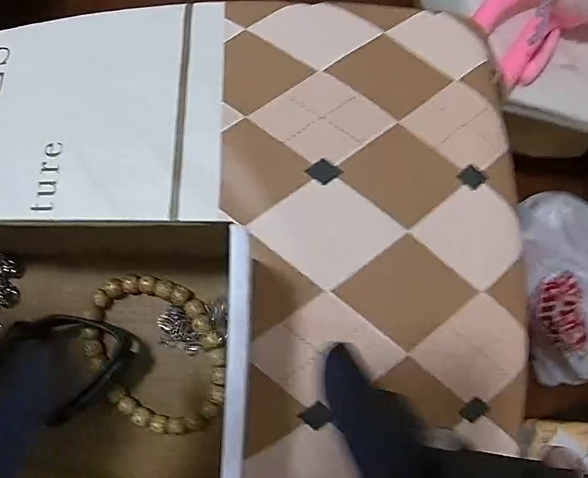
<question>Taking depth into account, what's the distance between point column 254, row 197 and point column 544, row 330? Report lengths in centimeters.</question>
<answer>49.8</answer>
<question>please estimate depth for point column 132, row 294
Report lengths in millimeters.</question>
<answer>206</answer>
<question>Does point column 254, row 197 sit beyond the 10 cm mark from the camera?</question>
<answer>yes</answer>
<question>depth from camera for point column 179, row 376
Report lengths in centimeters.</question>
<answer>20.0</answer>
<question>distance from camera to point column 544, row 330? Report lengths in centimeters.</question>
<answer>52.7</answer>
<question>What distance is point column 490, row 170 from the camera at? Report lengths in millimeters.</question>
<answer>231</answer>
